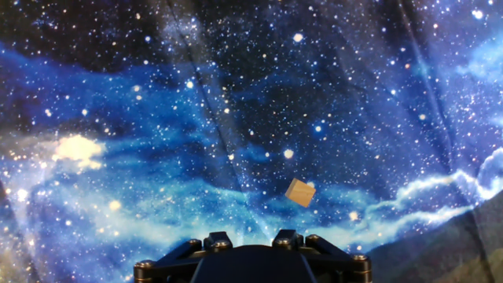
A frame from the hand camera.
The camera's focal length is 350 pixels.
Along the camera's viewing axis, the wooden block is 34 cm out.
